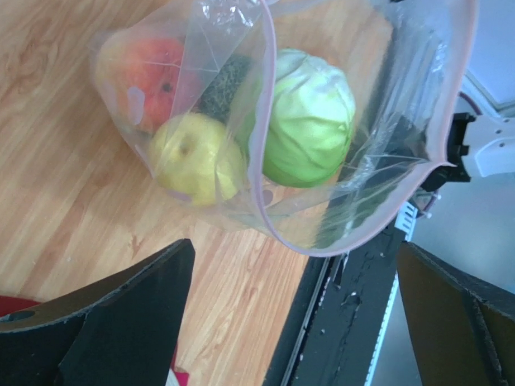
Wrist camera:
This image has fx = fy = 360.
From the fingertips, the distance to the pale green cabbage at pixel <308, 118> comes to 106 mm.
